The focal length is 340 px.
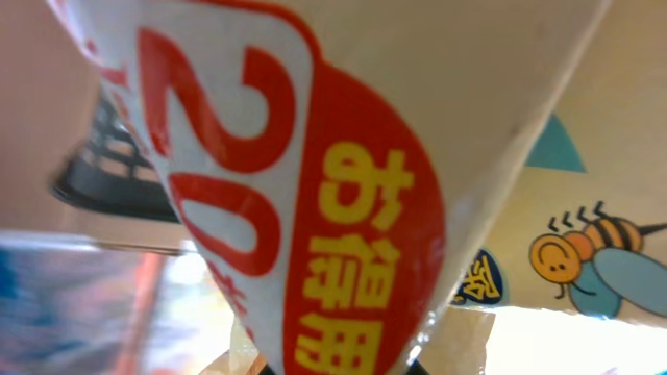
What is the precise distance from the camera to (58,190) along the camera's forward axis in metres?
0.337

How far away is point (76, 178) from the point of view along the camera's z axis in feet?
1.117

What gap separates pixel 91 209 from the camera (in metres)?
0.342

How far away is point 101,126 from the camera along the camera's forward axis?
339 millimetres

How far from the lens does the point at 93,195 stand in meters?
0.340

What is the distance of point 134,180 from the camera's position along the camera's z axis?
0.354 m

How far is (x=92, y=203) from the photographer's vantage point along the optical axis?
0.339 m

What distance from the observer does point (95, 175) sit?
342mm
